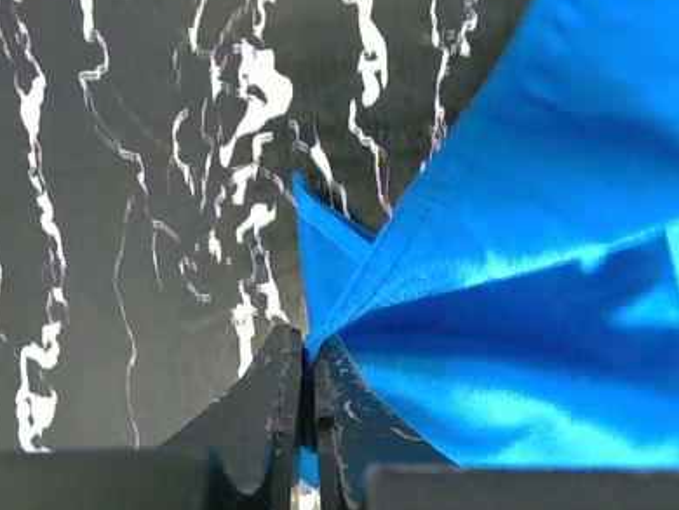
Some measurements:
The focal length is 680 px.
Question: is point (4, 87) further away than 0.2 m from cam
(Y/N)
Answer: Y

